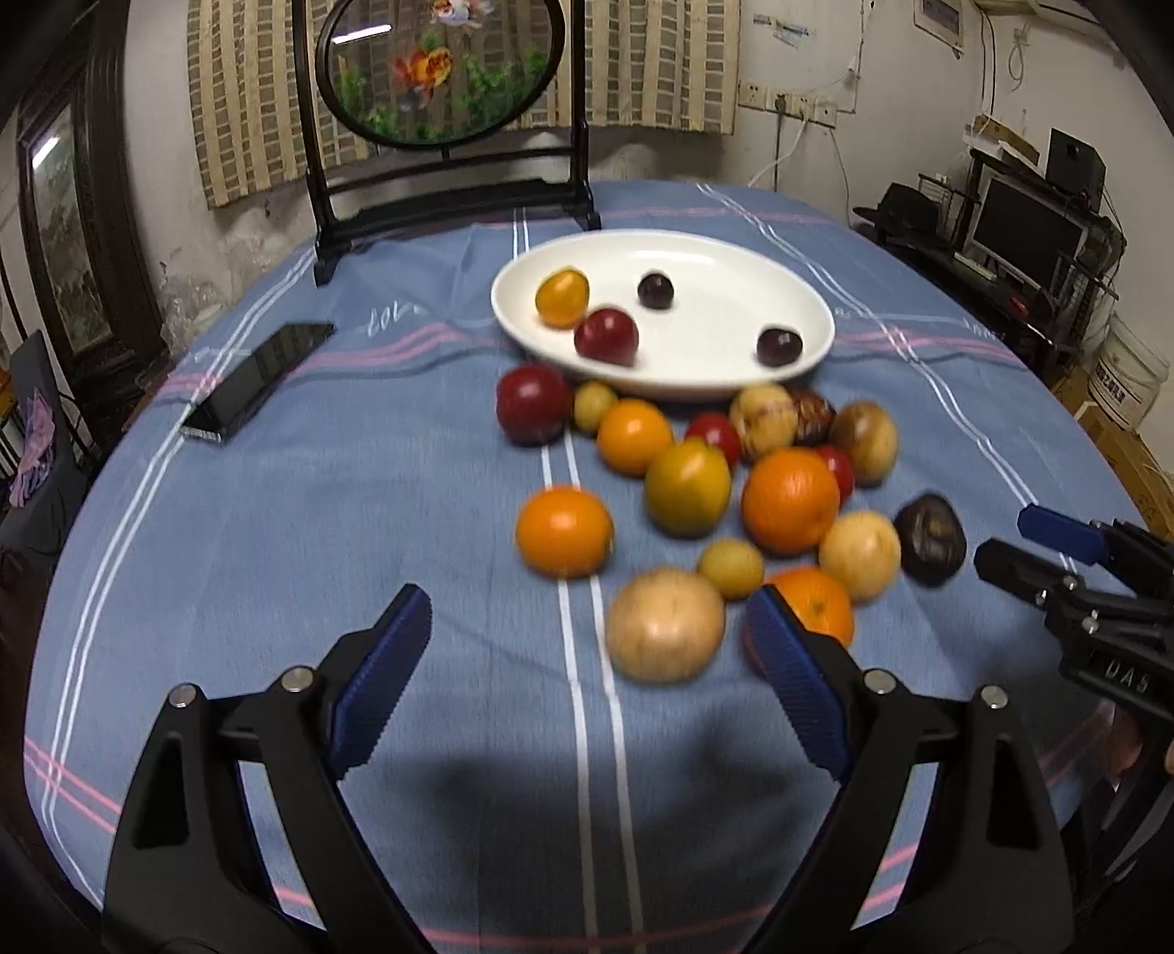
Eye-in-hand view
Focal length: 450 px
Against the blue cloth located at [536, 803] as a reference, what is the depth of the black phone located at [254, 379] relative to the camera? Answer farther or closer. farther
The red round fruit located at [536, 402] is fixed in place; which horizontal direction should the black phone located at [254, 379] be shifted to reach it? right
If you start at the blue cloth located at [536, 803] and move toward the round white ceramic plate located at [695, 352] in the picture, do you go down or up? up
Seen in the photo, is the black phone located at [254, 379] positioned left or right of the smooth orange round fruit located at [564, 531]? left
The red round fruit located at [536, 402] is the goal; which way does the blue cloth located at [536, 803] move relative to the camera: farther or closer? farther
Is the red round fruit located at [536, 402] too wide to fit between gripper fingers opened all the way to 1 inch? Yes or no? Yes.
